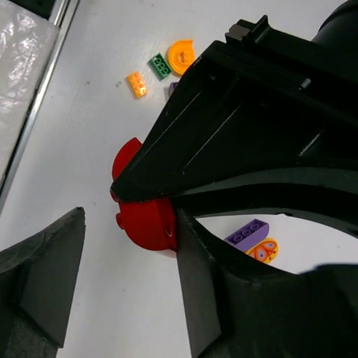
In order to align with the orange half-disc seen at (179, 56), should the arm translate left or right? Answer: right
In order to align with the purple brick seen at (246, 235), should the arm translate left or right? Answer: right
In order to align with the green studded brick seen at (160, 65), should the arm translate left or right? Answer: right
